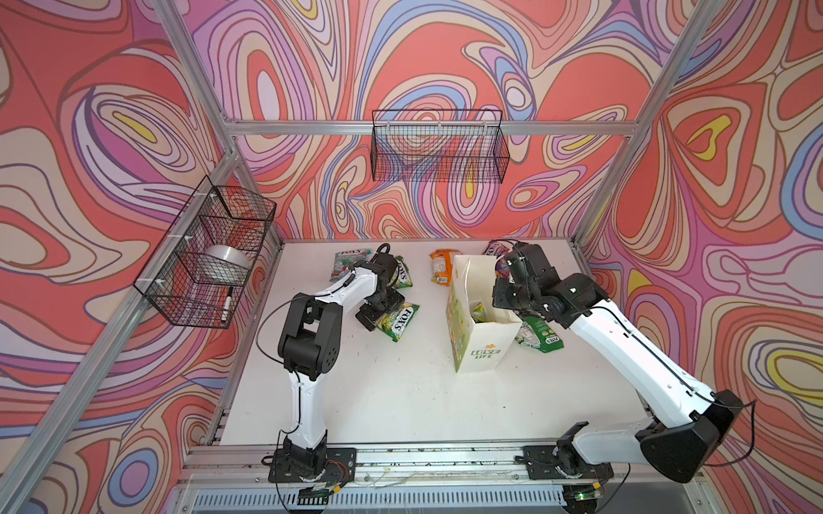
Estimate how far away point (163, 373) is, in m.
0.704
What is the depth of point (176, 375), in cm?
74.1
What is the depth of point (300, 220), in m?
1.209
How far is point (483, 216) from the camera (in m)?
1.208
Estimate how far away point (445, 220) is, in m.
1.224
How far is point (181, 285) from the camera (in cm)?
71.8
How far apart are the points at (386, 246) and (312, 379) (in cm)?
44.6
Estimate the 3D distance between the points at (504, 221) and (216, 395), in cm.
111.0
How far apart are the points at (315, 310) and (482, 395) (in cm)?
53.5
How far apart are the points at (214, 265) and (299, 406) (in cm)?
37.8
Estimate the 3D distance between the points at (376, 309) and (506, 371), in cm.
41.4
